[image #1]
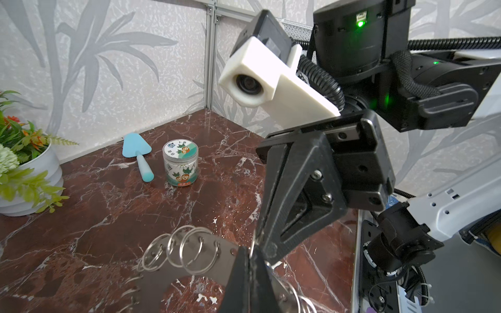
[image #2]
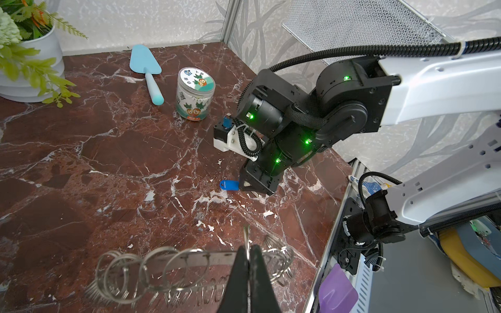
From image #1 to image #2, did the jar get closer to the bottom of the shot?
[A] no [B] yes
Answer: A
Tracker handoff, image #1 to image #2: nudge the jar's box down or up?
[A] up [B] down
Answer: A
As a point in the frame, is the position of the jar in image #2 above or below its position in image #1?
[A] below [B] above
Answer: B
